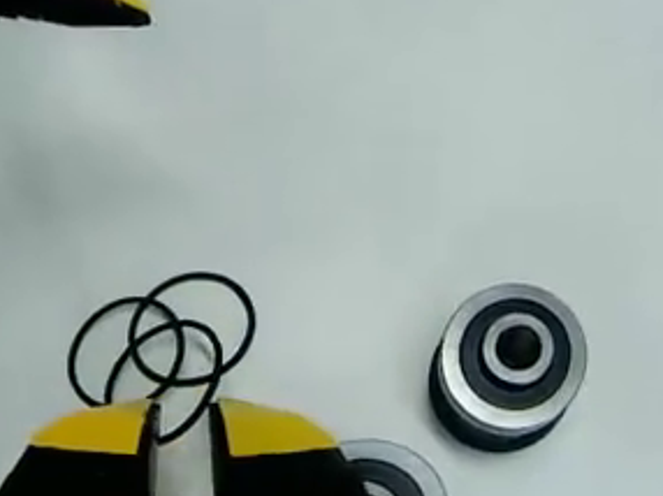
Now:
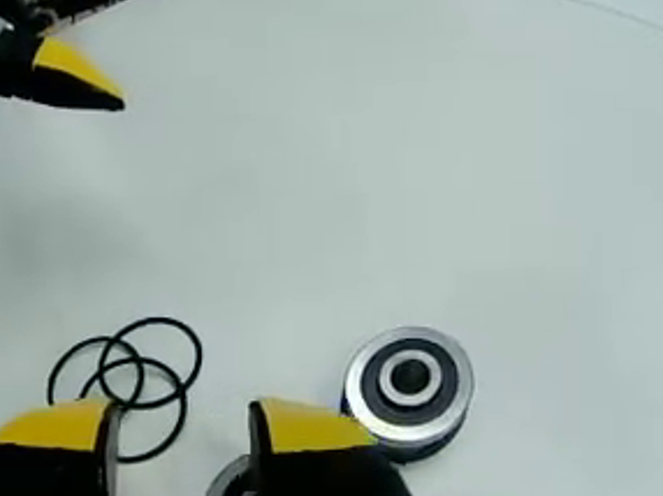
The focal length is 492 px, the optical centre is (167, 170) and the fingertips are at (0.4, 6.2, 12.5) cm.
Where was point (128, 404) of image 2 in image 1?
[167, 381]
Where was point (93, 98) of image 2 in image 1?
[114, 13]
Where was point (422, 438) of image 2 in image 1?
[534, 426]
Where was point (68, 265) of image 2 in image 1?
[89, 209]
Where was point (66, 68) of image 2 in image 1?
out of view
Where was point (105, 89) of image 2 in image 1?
[127, 2]
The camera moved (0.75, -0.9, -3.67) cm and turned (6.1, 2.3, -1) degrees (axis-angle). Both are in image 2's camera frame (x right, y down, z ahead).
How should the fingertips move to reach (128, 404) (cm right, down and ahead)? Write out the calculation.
In image 1: (167, 381)
Lens distortion: too large to triangulate
Estimated depth: about 17.4 cm
Right of the camera: about -1.5 cm
Down from the camera: about 9.0 cm
From the fingertips = (right, down, depth) - fingertips = (-1.5, 9.0, 17.4) - (0.4, 6.2, 12.5) = (-1.9, 2.8, 4.9) cm
Between the fingers? no
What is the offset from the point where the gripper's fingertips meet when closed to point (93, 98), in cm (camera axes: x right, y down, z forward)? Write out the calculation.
In image 1: (114, 13)
Lens distortion: too large to triangulate
Estimated depth: about 22.8 cm
Right of the camera = (x - centre x) * depth / focal length = (93 - 167) * 22.8 / 492 = -3.4 cm
Down from the camera = (y - centre y) * depth / focal length = (98 - 170) * 22.8 / 492 = -3.3 cm
From the fingertips = (right, down, depth) - fingertips = (-3.4, -3.3, 22.8) - (0.4, 6.2, 12.5) = (-3.8, -9.5, 10.3) cm
Between the fingers? no
